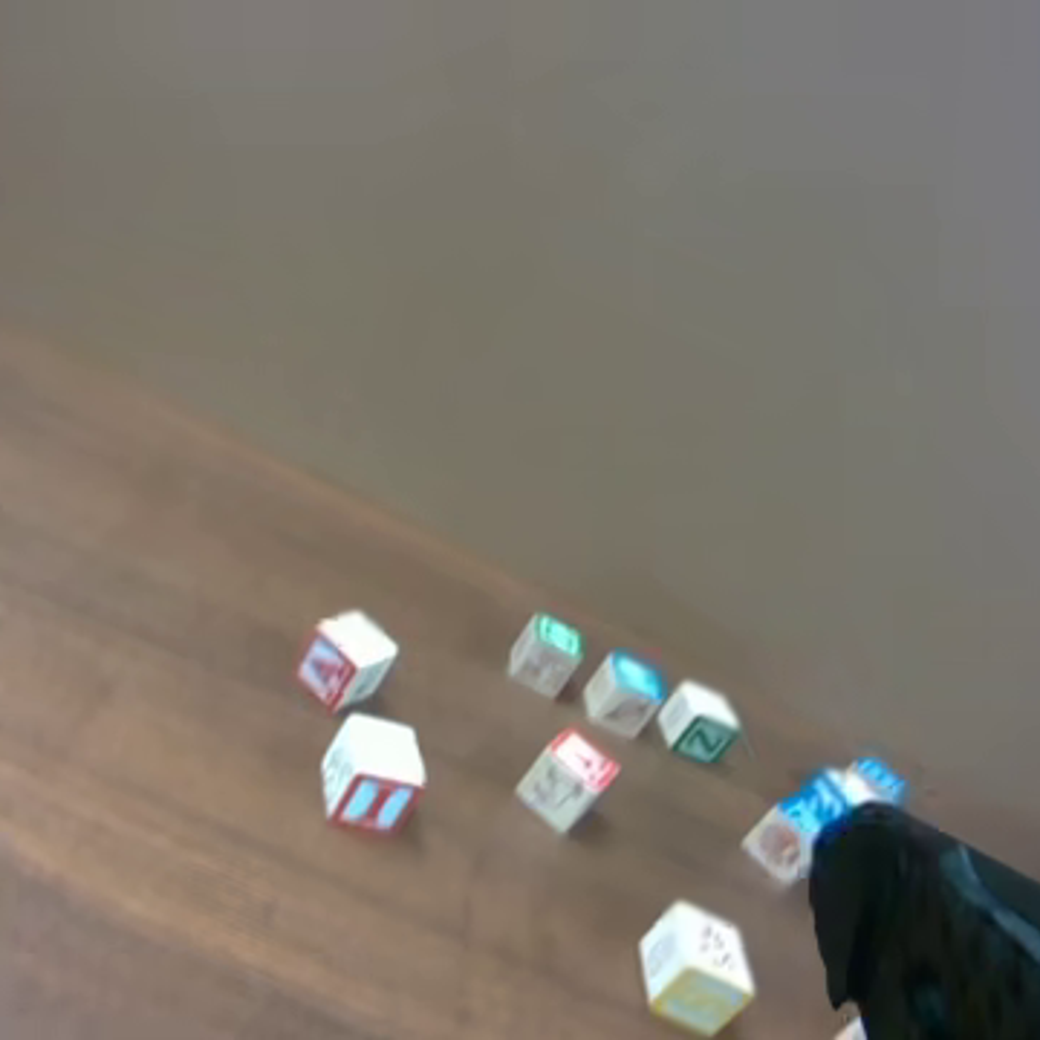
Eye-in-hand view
Suppose the picture is mirrored left-to-right. Is the red-numbered cube near (368, 767) then to the right or left of the green-faced cube near (694, 720)?
right

If the two objects switched spots, which would shift left in the camera's view, the red-numbered cube near (368, 767) or the green-faced cube near (694, 720)?
the green-faced cube

A robot must reject the incorrect claim about distance to the camera. Which does it reject: the green-faced cube near (694, 720) is nearer or the red-numbered cube near (368, 767) is nearer?
the green-faced cube is nearer

